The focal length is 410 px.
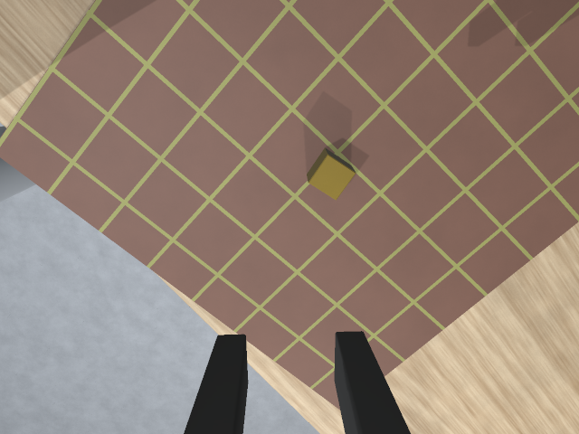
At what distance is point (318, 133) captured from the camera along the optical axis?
296 mm

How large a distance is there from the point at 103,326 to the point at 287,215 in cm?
133.1

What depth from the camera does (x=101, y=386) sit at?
1.513 meters

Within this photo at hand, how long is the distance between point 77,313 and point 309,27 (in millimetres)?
1421

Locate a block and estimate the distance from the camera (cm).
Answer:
(330, 174), 28.2 cm

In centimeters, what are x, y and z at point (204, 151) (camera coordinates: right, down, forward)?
(-6.1, -4.8, 30.0)

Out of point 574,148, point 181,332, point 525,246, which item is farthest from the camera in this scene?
point 181,332

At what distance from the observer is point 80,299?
1.384m

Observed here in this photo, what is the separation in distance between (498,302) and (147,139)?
0.310m

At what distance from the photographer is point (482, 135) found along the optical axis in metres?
0.297

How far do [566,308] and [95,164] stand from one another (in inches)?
15.67

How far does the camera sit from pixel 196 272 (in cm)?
33.4

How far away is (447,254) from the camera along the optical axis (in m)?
0.331

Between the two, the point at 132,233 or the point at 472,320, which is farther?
the point at 472,320

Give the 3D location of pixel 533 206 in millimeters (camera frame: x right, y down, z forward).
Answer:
(187, -8, 317)

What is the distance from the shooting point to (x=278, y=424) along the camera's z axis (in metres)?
1.585

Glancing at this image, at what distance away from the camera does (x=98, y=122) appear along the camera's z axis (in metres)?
0.292

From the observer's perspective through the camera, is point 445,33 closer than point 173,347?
Yes
